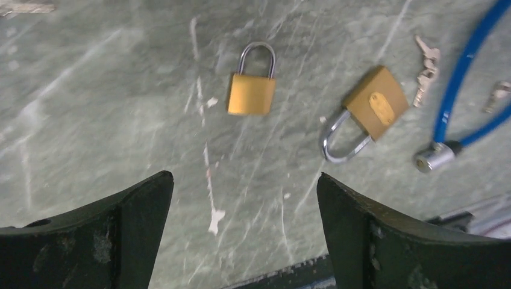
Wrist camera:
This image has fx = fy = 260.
[request] How far ahead, along the approach direction, is the thin key at [431, 52] from the gripper fingers?
[a] 100 millimetres
[b] 256 millimetres
[c] 409 millimetres
[d] 160 millimetres
[reply] [d] 160 millimetres
[request] By how much should the gripper move forward to bring its tips level with the brass padlock at [252, 88]?
[a] 50 millimetres
[b] 231 millimetres
[c] 139 millimetres
[d] 83 millimetres
[reply] [d] 83 millimetres
[request] Is the brass padlock at [252, 88] left or right of the gripper, and by how much? In millimeters, please.
[reply] right 4 millimetres
[request] Relative to the gripper, how far over to the left or right is the thin key at [431, 52]?
[a] right 184 millimetres
[b] left 184 millimetres
[reply] [a] right 184 millimetres
